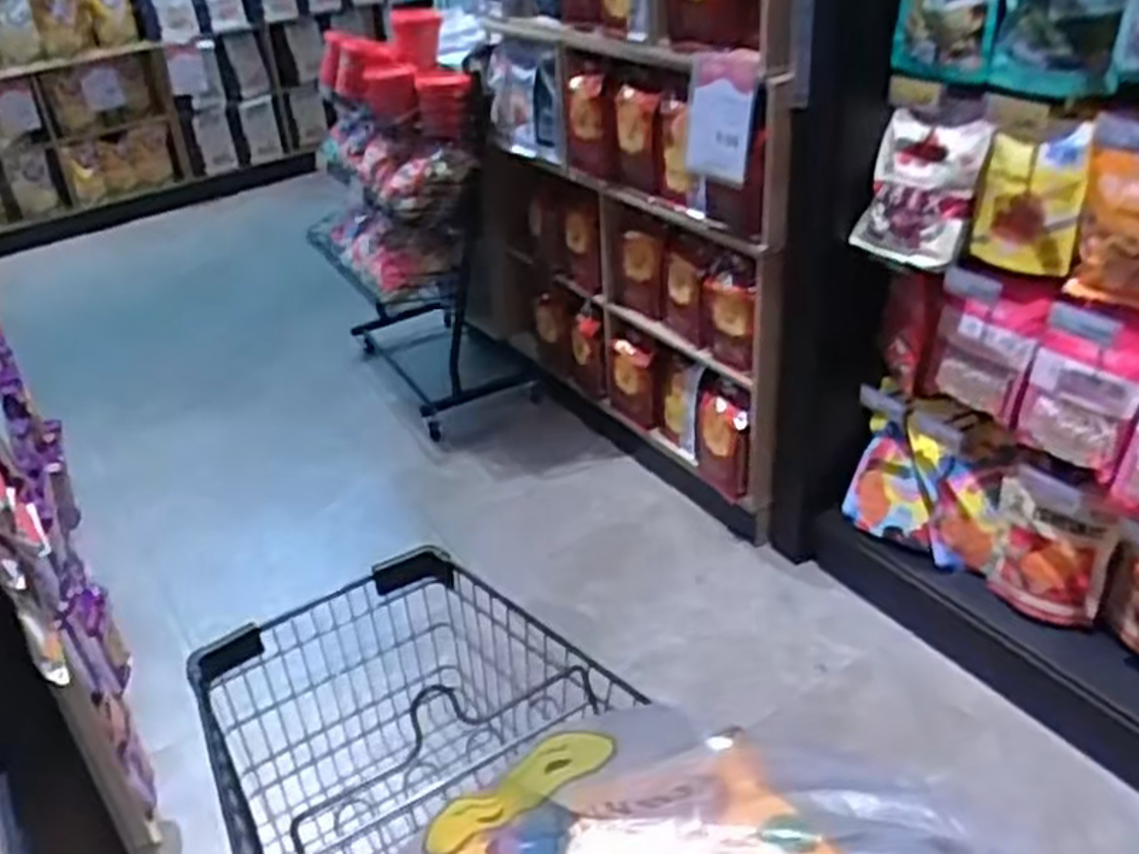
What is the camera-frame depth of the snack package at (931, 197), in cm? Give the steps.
Opposite edges: (957, 102), (902, 265)
Actual size across the view ≈ 29.3 cm
Size in the image = sqrt((957 - 902)^2 + (265 - 102)^2) = 172 px
Focal length ≈ 960 px
Distance = focal length * actual size / size in the image = 960 * 29.3 / 172 = 163.5 cm
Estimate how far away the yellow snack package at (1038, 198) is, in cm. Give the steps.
Opposite edges: (1057, 119), (1023, 275)
Actual size across the view ≈ 25.1 cm
Size in the image = sqrt((1057 - 1023)^2 + (275 - 119)^2) = 160 px
Distance = focal length * actual size / size in the image = 960 * 25.1 / 160 = 150.6 cm
